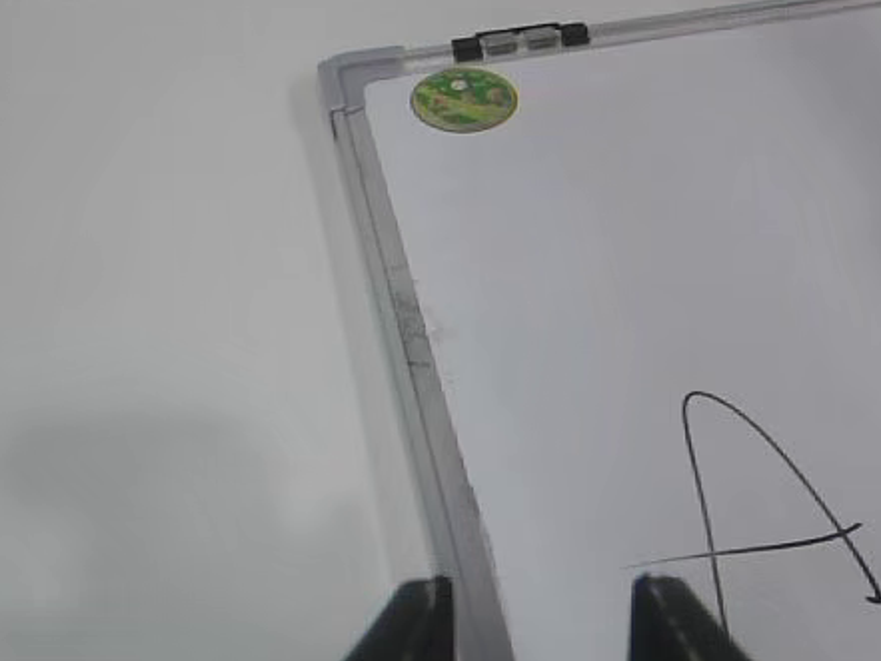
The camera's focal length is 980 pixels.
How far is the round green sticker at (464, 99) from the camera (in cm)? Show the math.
Real size ≈ 5.5 cm
Opposite edges: (412, 99), (516, 99)
Size in pixels = 516 - 412 = 104 px
Depth = focal length × real size / size in pixels = 980 × 5.5 / 104 = 51.8 cm
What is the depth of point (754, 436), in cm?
38.4
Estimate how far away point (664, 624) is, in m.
0.102
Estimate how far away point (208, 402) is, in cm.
39.4
